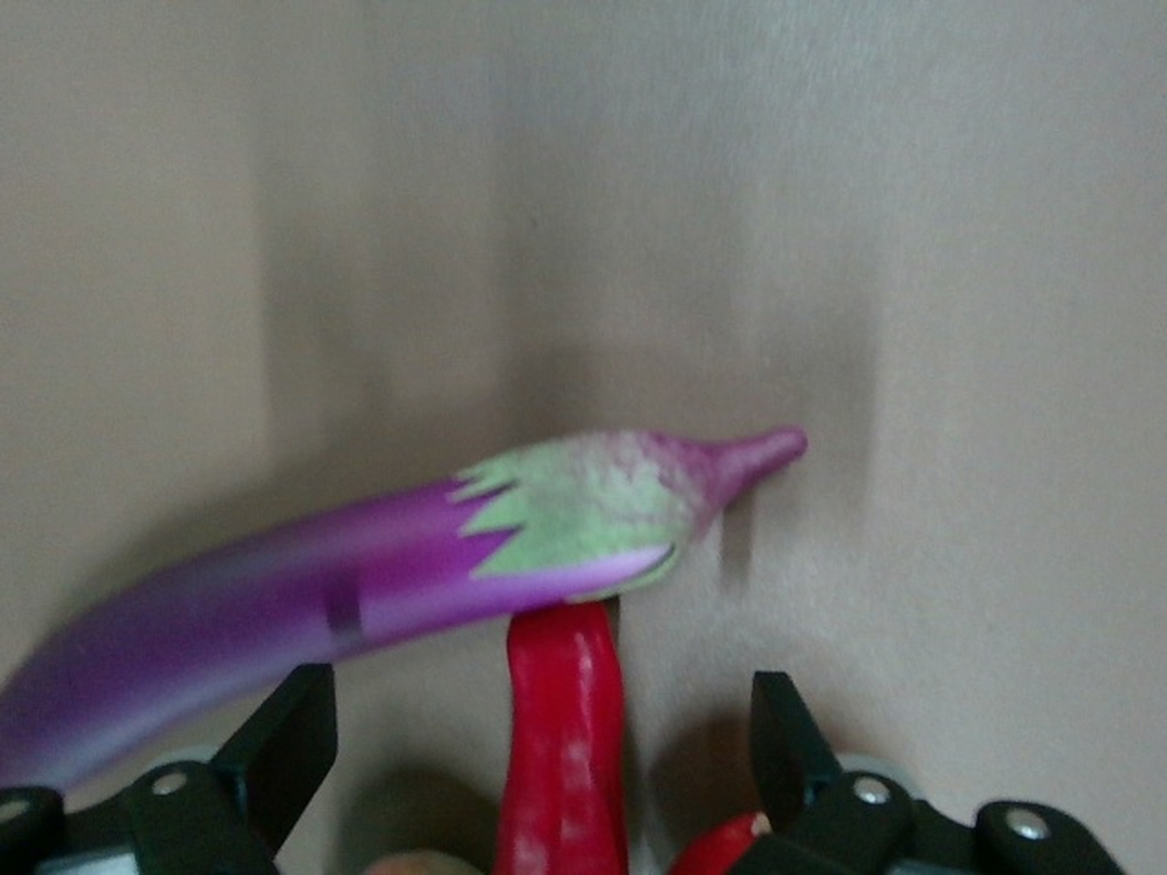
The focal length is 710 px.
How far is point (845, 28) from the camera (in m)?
0.155
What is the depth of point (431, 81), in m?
0.170
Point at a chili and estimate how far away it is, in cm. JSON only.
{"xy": [566, 766], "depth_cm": 15.6}
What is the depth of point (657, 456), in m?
0.152
